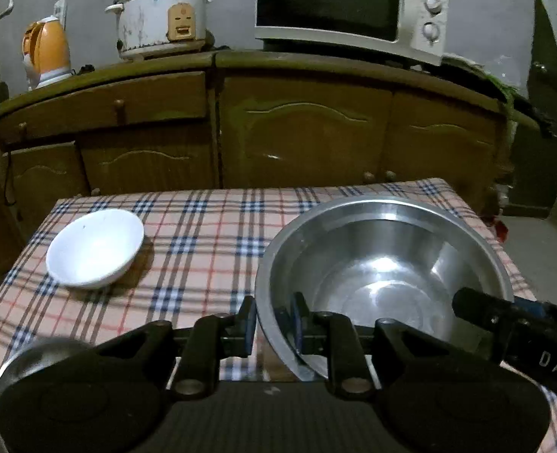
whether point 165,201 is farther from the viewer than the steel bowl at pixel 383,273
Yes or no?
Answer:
yes
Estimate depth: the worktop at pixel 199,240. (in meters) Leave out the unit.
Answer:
0.412
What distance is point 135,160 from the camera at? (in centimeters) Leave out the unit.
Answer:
62.6
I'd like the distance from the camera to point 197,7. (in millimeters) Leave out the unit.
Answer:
586
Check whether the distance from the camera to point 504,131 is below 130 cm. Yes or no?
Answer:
yes
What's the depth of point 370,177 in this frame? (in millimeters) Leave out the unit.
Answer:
650
